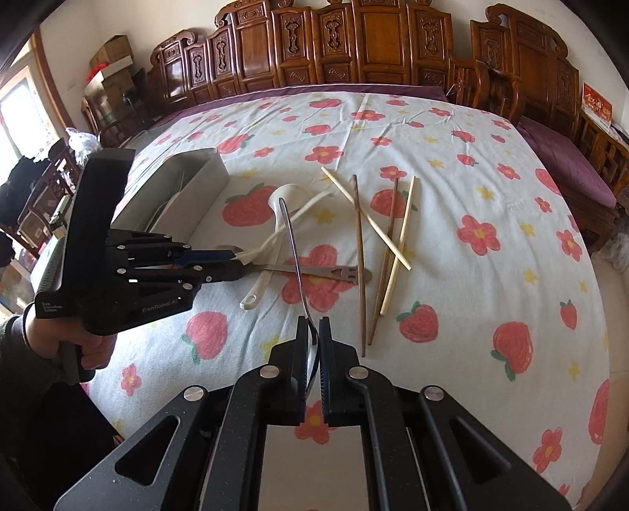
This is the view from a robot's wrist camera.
[request] Say which is nearer to the lens: the metal spoon at pixel (x=293, y=251) or the surface at (x=415, y=158).
(A) the surface at (x=415, y=158) (B) the metal spoon at pixel (x=293, y=251)
[reply] (B)
[request] How far into the scene is the surface at (x=288, y=427), counting from the camera?
(A) 0.10 m (B) 0.07 m (C) 0.15 m
[reply] (C)
[request] Say the depth of the surface at (x=214, y=197).
(A) 0.59 m (B) 0.16 m (C) 0.31 m (D) 1.12 m
[reply] (C)
[request] How far off is the metal spoon at pixel (x=293, y=251) from the surface at (x=322, y=105)?
(A) 0.43 m (B) 1.30 m (C) 0.75 m
[reply] (A)
